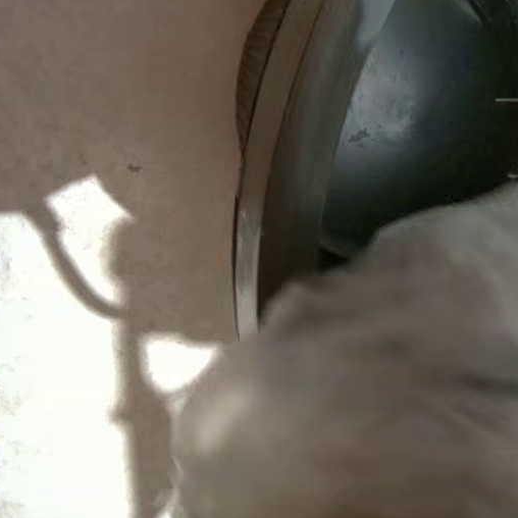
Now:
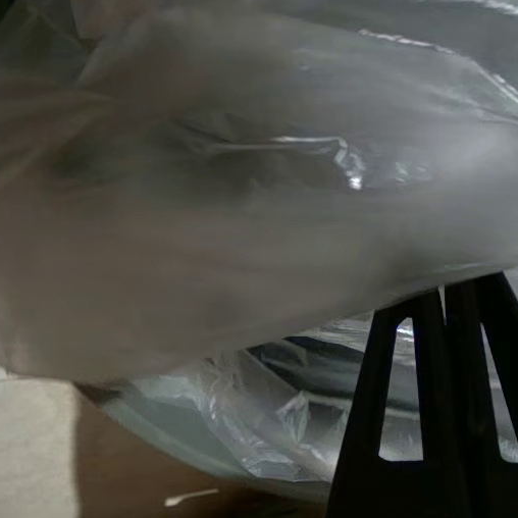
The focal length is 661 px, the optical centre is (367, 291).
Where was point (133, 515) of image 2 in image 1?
out of view
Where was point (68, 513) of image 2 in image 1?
out of view
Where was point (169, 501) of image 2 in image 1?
out of view
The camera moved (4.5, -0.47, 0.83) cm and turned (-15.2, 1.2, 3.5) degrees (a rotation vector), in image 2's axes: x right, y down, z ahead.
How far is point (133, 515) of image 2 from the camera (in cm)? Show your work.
Match in image 1: out of view, so can't triangulate
Estimated depth ~ 58.2 cm
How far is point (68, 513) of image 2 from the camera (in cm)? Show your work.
Match in image 1: out of view, so can't triangulate
Estimated depth ~ 55.5 cm
